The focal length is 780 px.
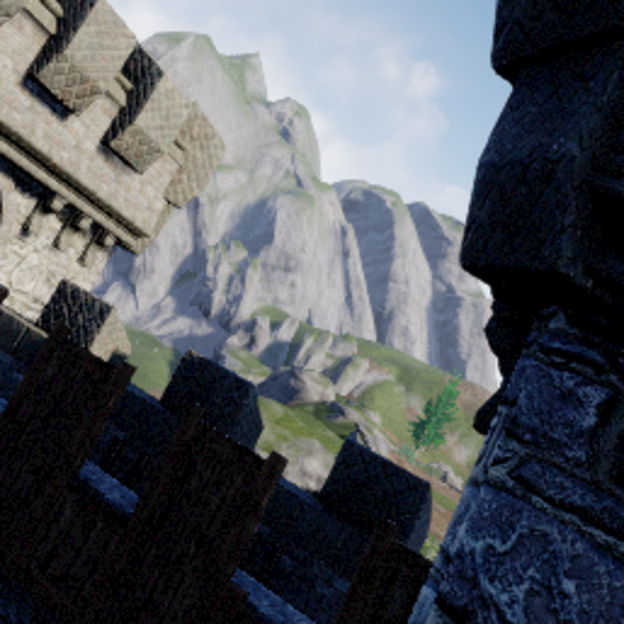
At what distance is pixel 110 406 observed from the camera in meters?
8.11

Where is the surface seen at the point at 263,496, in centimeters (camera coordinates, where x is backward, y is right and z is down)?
(-742, -46, 153)

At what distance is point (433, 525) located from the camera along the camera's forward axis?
6220cm

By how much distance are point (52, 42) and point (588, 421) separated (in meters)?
11.0

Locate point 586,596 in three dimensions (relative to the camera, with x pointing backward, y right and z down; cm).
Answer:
(-426, 130, 129)

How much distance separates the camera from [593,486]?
14.3 feet

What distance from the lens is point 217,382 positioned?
1280 cm

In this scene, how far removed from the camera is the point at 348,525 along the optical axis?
37.1 feet

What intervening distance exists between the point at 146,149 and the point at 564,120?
12.1 m

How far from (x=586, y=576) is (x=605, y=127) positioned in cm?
226

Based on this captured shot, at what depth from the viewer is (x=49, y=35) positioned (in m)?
12.3

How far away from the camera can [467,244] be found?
4.89 metres

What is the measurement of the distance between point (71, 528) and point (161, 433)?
4.25m

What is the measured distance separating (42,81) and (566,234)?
10573 millimetres

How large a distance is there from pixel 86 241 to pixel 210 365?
5.14m

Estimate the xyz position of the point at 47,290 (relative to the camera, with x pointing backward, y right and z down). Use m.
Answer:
(-15.90, -5.47, -0.55)

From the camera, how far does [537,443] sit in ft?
14.8

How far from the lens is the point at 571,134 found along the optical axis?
4227 millimetres
